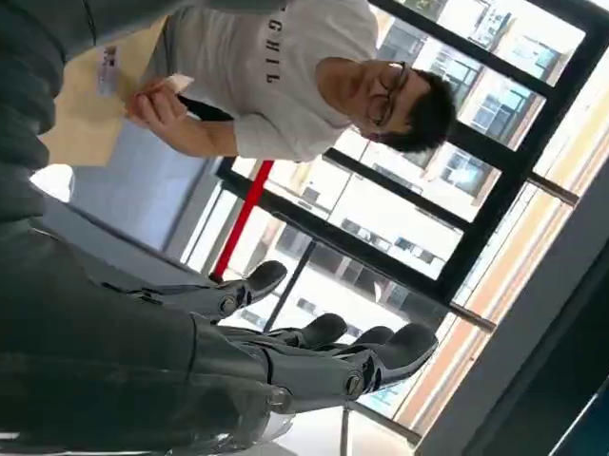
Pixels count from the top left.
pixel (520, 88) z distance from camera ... 3.24 meters
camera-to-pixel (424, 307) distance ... 3.82 meters
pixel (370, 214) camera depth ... 3.75 meters
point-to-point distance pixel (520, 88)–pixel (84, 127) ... 3.45 meters
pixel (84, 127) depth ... 0.69 meters
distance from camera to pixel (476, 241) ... 3.54 meters
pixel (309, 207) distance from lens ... 3.86 meters
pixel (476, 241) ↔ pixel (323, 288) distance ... 1.47 meters
